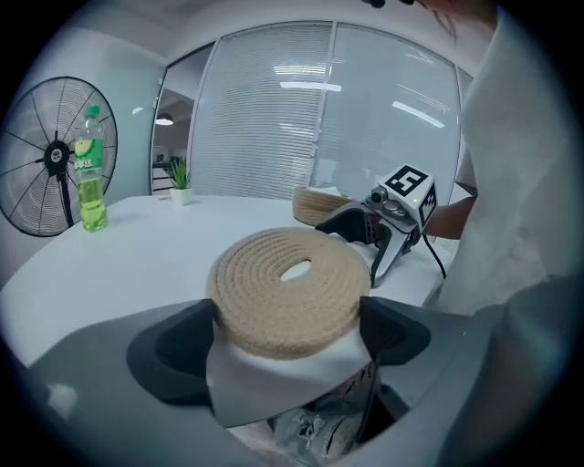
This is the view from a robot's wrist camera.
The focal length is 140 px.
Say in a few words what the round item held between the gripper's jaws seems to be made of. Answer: Coiled woven rope or cord
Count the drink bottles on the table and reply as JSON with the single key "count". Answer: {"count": 1}
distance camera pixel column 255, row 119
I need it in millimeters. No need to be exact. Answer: Around 811 mm.
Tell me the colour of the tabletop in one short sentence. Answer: The tabletop is white.
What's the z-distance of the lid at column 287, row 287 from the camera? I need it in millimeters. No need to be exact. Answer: I'd estimate 120 mm.
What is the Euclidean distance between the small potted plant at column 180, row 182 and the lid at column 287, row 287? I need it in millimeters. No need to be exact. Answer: Around 411 mm, point to point.
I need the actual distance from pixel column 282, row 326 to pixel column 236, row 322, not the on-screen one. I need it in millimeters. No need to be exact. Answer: I get 30 mm.
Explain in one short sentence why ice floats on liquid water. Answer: Ice floats because it is less dense than liquid water.
